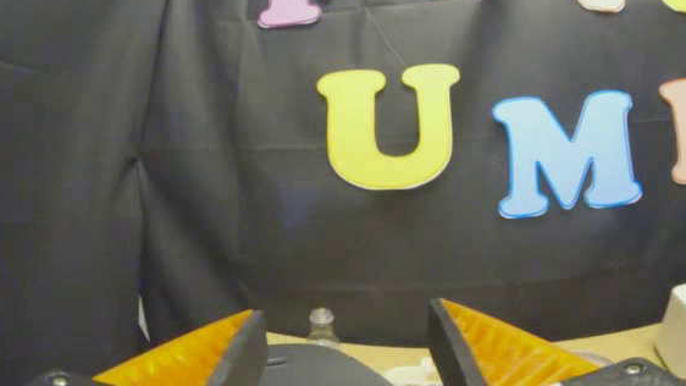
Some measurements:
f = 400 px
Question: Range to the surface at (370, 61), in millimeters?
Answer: I'd estimate 923 mm.

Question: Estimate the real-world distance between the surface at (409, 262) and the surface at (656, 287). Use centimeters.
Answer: I get 67.1 cm.

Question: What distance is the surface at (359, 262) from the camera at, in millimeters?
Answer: Roughly 932 mm from the viewpoint.

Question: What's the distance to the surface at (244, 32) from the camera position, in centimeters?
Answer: Looks like 100.6 cm.

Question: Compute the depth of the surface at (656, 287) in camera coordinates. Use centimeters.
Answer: I'd say 74.4 cm.

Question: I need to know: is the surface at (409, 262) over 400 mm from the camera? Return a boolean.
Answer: true

